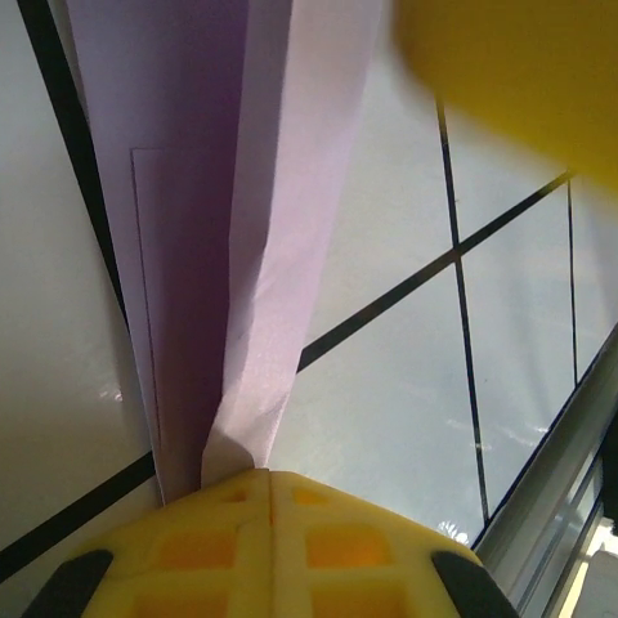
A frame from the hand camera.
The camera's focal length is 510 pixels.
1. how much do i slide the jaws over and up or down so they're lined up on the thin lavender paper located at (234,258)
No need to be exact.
5 mm to the left, then 43 mm up
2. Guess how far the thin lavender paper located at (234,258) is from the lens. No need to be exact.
Approximately 84 mm
